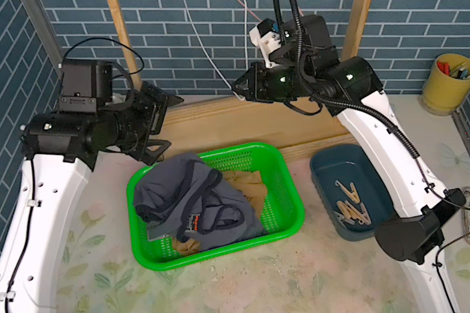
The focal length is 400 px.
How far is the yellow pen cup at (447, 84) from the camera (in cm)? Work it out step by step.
Real size ≈ 12.1 cm
Endpoints: (427, 74), (467, 94)
Apparent size = √((467 − 427)² + (94 − 74)²) = 45 px
Depth = focal length × real size / apparent size = 400 × 12.1 / 45 = 107.6 cm
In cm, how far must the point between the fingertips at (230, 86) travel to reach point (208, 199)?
25.8
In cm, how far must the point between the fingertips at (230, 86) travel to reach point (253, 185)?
31.2
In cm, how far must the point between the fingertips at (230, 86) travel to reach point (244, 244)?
33.2
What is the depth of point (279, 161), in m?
0.977
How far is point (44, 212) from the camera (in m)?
0.435
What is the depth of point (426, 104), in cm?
119.4
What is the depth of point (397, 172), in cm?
55.3
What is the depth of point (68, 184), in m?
0.457
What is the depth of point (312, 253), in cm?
92.3
